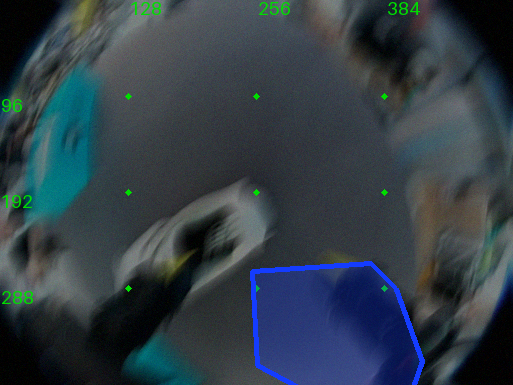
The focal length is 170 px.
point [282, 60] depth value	266 mm
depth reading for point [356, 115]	258 mm
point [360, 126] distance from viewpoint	256 mm
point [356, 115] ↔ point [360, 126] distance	26 mm
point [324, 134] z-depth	256 mm
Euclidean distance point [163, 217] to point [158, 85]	284 mm
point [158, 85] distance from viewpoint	268 mm
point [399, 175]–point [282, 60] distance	338 mm
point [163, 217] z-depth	252 mm
